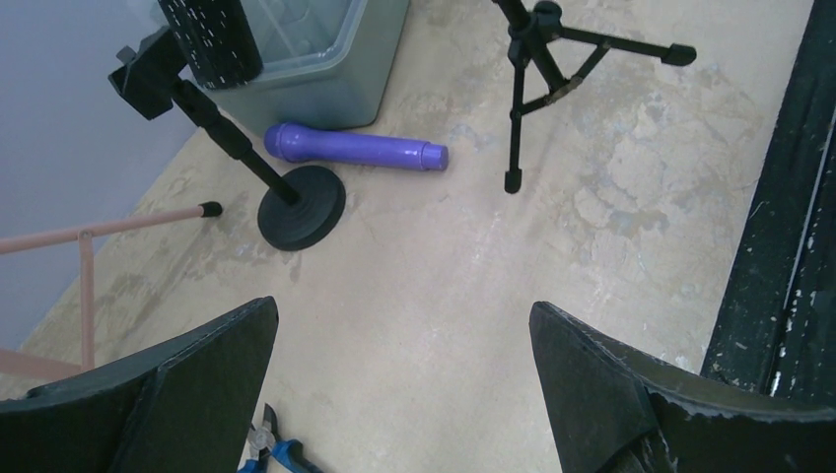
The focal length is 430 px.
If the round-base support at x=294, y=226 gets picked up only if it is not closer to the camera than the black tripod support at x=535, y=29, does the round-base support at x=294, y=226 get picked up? Yes.
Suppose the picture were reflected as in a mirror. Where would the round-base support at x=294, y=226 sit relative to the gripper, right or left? Right.
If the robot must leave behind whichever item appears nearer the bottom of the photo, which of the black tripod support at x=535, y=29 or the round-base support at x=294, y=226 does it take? The black tripod support.
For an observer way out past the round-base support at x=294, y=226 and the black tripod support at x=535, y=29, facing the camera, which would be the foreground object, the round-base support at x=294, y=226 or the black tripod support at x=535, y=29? The round-base support.
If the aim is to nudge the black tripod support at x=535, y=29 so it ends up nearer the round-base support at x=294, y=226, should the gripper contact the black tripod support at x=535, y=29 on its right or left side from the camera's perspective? Right.
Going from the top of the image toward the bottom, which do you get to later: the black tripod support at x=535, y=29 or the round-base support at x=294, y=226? The round-base support.
